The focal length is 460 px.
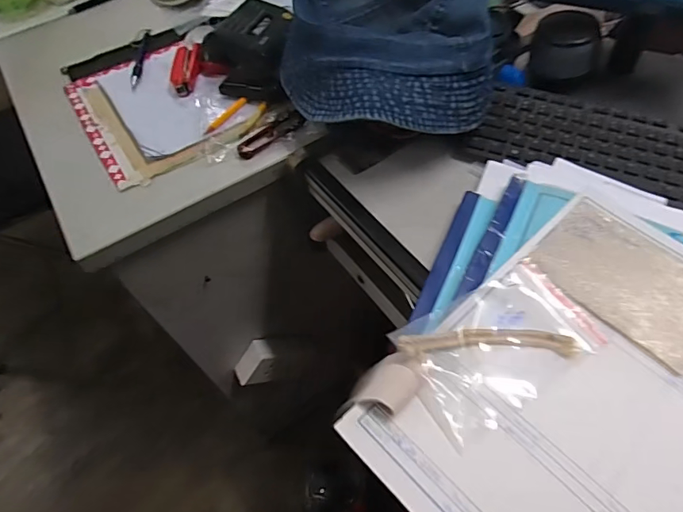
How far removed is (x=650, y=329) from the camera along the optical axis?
12.24 inches

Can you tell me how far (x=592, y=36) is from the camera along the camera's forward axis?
0.477 metres

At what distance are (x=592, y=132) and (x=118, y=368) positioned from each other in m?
1.093

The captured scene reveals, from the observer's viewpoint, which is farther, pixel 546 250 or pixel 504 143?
pixel 504 143

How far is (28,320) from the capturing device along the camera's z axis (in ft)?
4.132

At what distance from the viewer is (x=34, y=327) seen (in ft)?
4.106

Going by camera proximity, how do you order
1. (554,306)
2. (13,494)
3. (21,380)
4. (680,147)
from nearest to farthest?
(554,306)
(680,147)
(13,494)
(21,380)

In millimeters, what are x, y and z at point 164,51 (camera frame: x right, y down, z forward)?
(-247, -293, 671)

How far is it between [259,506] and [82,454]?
0.421 meters

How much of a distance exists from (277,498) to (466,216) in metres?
0.791

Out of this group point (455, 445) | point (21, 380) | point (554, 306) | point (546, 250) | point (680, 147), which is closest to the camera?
point (455, 445)

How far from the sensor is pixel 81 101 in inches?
24.41

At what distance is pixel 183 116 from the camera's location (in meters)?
0.571

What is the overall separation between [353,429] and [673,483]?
19.1 centimetres

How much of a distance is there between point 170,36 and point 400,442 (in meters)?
0.689

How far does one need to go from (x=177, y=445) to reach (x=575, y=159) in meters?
1.004

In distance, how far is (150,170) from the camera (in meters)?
0.526

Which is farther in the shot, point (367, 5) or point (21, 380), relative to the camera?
point (21, 380)

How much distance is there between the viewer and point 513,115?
489 millimetres

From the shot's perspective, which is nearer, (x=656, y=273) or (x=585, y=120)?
(x=656, y=273)

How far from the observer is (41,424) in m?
1.091

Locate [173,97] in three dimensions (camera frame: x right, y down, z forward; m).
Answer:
(-0.208, -0.202, 0.596)

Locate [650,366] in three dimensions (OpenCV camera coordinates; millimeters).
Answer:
(211, 75, 294)
